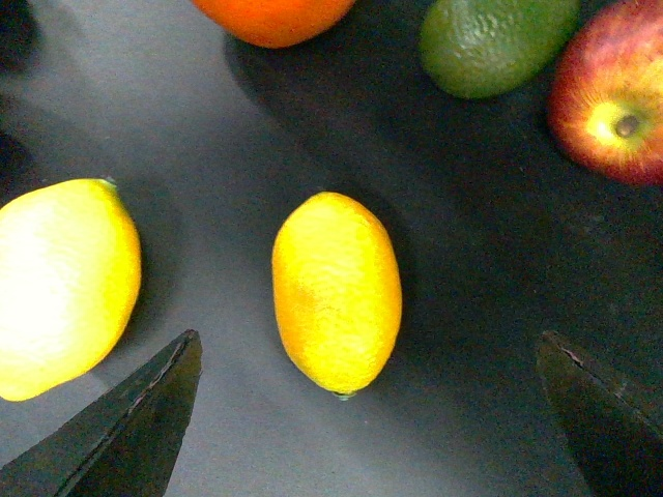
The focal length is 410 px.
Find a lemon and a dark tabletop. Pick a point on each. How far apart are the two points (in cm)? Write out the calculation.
Lemon: pixel (338, 293), depth ≈ 15.2 cm
Dark tabletop: pixel (207, 155), depth ≈ 21.5 cm
Offset across the image ≈ 9.4 cm
Depth offset = 21.5 - 15.2 = 6.3 cm
Total distance = √(offset across the image² + depth offset²) = √(9.4² + 6.3²) = 11.3 cm
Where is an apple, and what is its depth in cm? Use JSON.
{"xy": [611, 92], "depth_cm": 15.9}
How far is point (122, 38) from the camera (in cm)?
22.8
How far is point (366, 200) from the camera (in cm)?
20.8
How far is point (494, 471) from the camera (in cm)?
18.4
